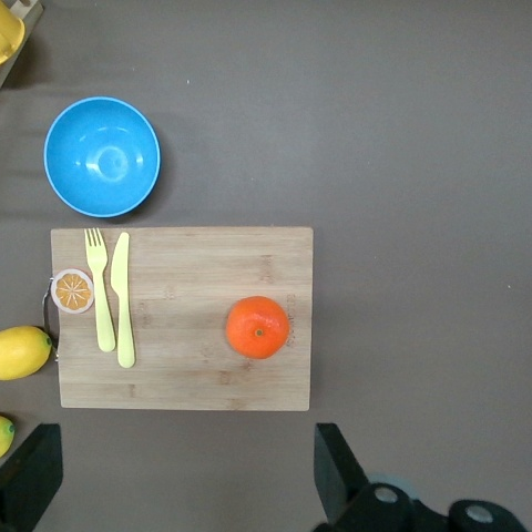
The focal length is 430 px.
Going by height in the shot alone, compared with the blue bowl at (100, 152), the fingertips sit lower.
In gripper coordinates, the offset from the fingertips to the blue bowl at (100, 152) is 5.2 in left, 6.9 in up and 14.7 in forward.
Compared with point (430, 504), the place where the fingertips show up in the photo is higher.
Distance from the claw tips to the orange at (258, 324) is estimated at 12.9 in.
